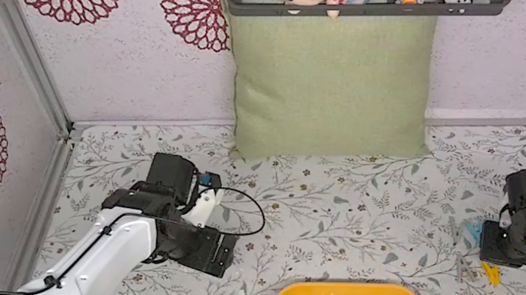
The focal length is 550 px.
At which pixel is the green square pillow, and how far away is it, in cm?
(305, 86), 103.4 cm
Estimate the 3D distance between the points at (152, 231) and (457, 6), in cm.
64.0
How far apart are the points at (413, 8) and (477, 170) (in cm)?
40.0
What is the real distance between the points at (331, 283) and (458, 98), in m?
0.550
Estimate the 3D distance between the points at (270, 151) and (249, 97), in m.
0.123
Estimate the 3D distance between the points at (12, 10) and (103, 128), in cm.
30.8
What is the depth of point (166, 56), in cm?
115.6
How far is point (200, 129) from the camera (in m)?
1.238
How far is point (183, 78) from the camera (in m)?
1.199
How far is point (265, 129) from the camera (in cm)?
110.2
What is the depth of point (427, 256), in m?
1.026
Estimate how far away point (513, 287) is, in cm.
97.9
